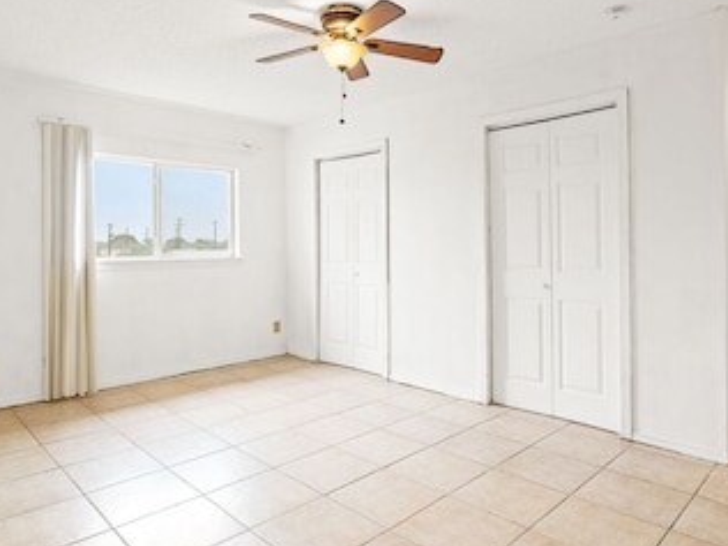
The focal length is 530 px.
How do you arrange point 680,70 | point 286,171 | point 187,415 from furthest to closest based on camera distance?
point 286,171 > point 187,415 > point 680,70

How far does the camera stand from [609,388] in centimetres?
363

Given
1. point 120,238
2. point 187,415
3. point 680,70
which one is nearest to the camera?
point 680,70

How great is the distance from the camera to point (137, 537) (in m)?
2.45

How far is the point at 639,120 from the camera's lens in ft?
10.8

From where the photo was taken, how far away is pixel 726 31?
3041mm

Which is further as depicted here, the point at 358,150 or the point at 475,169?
the point at 358,150

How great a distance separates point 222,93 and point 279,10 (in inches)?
72.0

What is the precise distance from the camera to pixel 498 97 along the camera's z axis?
398 cm

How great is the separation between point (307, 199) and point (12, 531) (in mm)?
3917

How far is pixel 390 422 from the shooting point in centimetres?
386

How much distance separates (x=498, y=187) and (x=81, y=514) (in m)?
3.36

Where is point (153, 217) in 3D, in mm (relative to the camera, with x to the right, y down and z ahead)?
(-2033, -565, 5070)

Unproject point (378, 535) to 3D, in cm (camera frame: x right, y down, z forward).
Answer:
(6, 114, 243)

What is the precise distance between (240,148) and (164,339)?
6.84 ft

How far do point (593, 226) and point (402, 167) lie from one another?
1747mm

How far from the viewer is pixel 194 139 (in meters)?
5.16

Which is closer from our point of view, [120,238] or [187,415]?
[187,415]

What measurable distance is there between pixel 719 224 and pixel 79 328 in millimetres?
4666

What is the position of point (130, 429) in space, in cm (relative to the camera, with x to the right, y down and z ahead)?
(-162, 105, 375)

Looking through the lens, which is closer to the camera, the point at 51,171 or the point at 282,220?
the point at 51,171

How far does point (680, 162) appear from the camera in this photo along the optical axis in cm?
316

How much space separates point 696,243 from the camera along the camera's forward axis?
3142 mm
